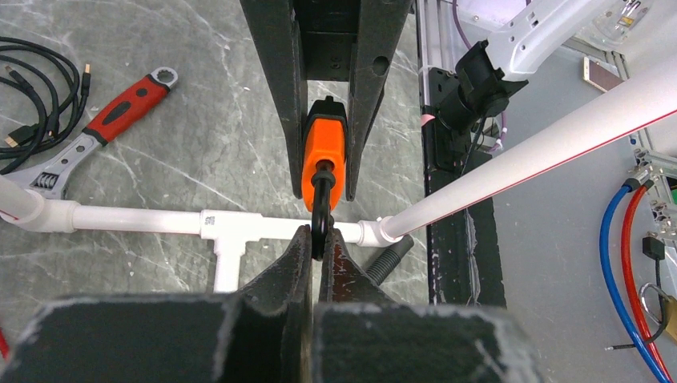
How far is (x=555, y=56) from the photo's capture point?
2.524 feet

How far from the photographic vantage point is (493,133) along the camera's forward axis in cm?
59.9

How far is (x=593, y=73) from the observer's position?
0.786 meters

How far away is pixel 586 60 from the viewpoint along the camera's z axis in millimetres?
793

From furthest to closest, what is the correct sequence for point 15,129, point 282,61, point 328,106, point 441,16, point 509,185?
point 441,16 > point 15,129 > point 509,185 > point 328,106 > point 282,61

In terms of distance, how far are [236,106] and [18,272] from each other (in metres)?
0.299

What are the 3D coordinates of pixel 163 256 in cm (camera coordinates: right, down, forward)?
(-19.5, 7.3, 38.2)

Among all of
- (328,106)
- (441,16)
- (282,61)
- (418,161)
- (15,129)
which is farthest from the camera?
(441,16)

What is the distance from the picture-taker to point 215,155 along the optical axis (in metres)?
0.441

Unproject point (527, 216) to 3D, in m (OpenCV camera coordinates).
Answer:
(0.312, 0.042, 0.569)

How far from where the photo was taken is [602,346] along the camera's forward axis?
1.717 feet

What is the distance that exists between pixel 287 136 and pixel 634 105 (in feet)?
0.573

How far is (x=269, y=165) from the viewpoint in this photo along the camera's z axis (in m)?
0.460

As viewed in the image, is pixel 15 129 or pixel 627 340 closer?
pixel 15 129

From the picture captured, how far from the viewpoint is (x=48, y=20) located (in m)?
0.437

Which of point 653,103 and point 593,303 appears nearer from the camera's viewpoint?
point 653,103

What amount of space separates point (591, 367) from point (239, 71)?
2.205 ft

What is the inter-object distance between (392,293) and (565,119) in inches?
12.21

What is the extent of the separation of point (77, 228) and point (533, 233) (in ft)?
2.041

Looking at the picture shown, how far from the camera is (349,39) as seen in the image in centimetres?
18.2

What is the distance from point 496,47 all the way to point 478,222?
0.247m

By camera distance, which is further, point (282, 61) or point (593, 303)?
point (593, 303)

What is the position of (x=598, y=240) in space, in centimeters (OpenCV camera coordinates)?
(45.8, 8.7, 60.3)
